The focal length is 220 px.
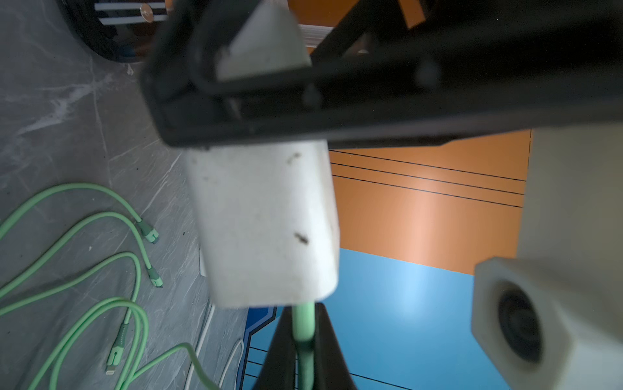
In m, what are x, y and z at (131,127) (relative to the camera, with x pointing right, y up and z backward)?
(-0.150, 0.051, -0.189)

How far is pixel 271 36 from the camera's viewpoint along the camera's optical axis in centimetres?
4.1

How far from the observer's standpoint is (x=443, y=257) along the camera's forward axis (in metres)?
0.633

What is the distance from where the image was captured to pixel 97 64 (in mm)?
155

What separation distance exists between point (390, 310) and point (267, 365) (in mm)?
696

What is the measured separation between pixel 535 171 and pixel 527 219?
1.6 centimetres

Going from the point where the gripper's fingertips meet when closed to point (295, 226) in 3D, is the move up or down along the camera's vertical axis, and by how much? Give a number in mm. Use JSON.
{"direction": "up", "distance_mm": 44}

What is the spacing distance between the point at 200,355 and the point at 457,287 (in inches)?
26.40

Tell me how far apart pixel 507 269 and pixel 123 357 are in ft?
1.042

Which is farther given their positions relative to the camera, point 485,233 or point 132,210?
point 485,233

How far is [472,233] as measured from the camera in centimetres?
63.1

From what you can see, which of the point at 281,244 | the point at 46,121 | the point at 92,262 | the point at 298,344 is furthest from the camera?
the point at 92,262

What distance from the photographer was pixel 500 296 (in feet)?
0.237

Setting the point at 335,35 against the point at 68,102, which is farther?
the point at 68,102

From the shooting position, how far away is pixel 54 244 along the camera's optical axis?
0.146 meters

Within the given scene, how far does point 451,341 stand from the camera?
2.044 ft

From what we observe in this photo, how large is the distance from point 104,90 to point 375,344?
0.771 m

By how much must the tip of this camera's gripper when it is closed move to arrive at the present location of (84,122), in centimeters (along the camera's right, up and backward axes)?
(-15.5, 9.5, -5.7)

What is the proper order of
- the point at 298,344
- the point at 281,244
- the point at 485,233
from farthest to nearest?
the point at 485,233 > the point at 298,344 > the point at 281,244

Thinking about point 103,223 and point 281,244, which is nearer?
point 281,244

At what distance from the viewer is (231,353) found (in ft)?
1.769

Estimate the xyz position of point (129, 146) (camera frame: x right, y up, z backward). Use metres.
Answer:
(-0.152, 0.035, -0.189)

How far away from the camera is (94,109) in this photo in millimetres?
158

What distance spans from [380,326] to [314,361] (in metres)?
0.689

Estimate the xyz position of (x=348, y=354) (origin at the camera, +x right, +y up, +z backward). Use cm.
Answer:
(12.8, -45.2, -64.4)

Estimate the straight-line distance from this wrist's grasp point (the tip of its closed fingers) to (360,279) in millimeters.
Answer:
619

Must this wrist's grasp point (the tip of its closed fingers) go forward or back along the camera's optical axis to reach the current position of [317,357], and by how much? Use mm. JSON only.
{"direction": "back", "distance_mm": 27}
